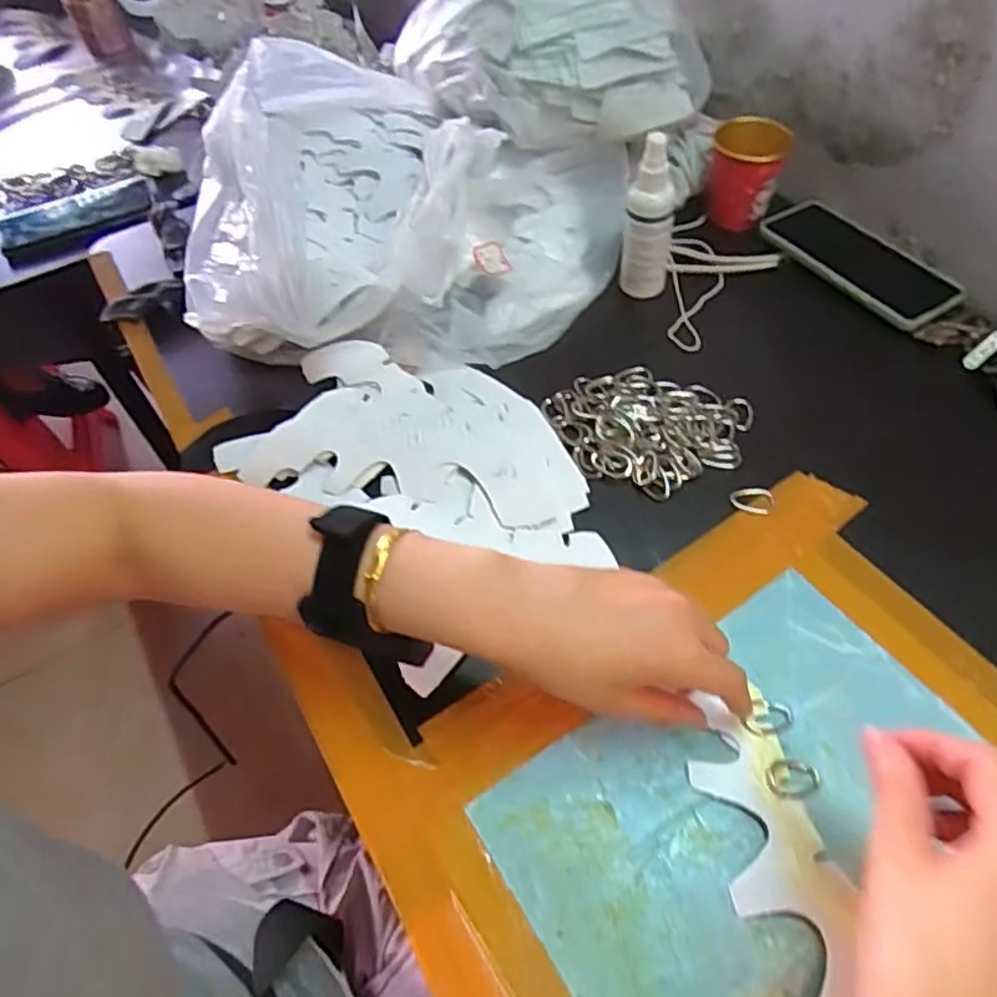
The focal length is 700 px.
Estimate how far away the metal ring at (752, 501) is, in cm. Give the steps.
Edges: (729, 500), (774, 500)
True span across the line of sight: about 3.1 cm
Apparent span = 774 - 729 = 45 px
Depth = focal length * true span / apparent span = 700 * 3.1 / 45 = 48.2 cm
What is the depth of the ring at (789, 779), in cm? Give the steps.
Edges: (765, 779), (820, 780)
True span across the line of sight: about 2.9 cm
Apparent span = sqrt((820 - 765)^2 + (780 - 779)^2) = 55 px
Depth = focal length * true span / apparent span = 700 * 2.9 / 55 = 36.9 cm
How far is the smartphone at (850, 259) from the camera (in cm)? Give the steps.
Edges: (772, 214), (941, 316)
True span across the line of sight: about 17.0 cm
Apparent span = sqrt((941 - 772)^2 + (316 - 214)^2) = 197 px
Depth = focal length * true span / apparent span = 700 * 17.0 / 197 = 60.4 cm
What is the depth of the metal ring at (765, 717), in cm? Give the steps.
Edges: (745, 722), (792, 722)
True span across the line of sight: about 2.6 cm
Apparent span = 792 - 745 = 47 px
Depth = focal length * true span / apparent span = 700 * 2.6 / 47 = 38.7 cm
